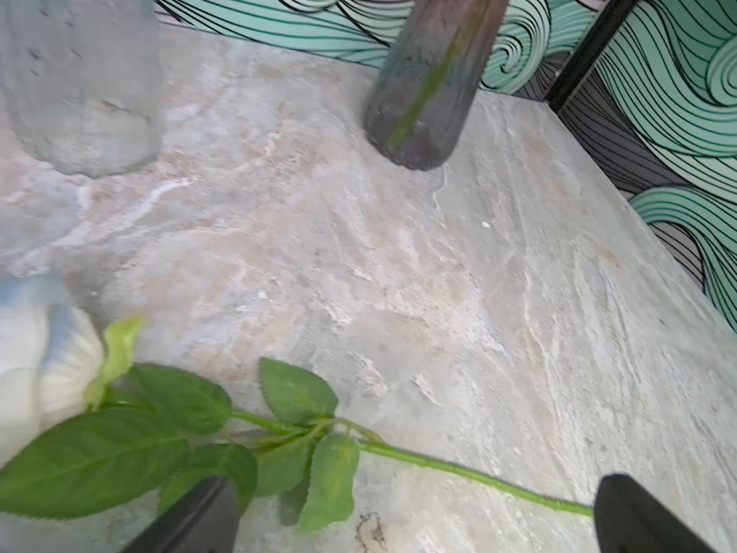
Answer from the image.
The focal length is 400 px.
- Find the distance between pixel <536, 38> and the camera.
- ~58.0 cm
- Find the distance between pixel <265, 399> and the camera.
- ~23.0 cm
- Find the distance between pixel <324, 519> and the camera.
- ~19.8 cm
- Find the distance between pixel <702, 62> and the camera.
- ~49.8 cm
- Find the distance between pixel <112, 177> and the camera.
- ~28.3 cm
- Find the distance between pixel <432, 402> and the camera.
- ~26.4 cm
